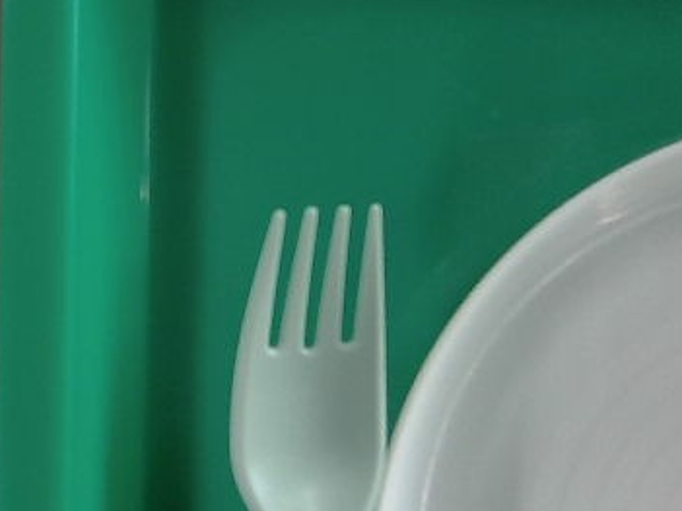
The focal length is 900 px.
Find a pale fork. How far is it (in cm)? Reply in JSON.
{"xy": [307, 403], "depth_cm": 16.5}
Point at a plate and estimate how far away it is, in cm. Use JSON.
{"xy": [632, 490], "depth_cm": 19.0}
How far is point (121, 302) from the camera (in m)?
0.181
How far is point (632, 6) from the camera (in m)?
0.193
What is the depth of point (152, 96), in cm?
19.2
